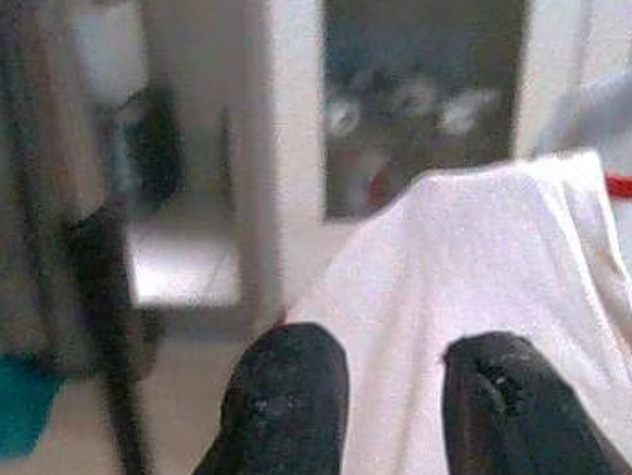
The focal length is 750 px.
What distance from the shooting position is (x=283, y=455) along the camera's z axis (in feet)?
0.218

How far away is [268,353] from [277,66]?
85.2cm

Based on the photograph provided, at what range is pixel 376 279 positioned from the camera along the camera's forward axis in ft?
0.956

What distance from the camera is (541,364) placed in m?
0.081

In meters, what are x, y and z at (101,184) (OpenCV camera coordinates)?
(-0.113, -0.027, 0.399)

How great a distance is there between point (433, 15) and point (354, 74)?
116mm

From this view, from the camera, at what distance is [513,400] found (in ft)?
0.243

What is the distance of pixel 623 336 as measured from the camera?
0.233 meters

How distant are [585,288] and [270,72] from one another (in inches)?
28.85

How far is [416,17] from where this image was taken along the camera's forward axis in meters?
0.914

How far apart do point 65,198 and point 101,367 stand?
0.108 meters

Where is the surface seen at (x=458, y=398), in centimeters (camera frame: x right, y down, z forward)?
(1.7, 1.9, 8.7)

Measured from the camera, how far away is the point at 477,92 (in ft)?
3.084

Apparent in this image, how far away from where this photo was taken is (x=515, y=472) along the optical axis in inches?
2.61

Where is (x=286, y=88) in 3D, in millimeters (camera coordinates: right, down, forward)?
(-36, -176, 917)

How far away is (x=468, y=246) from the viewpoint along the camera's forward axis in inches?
10.53

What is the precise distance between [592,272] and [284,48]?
2.328ft

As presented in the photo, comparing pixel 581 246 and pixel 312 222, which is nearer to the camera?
pixel 581 246

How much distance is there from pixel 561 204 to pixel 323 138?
0.709m
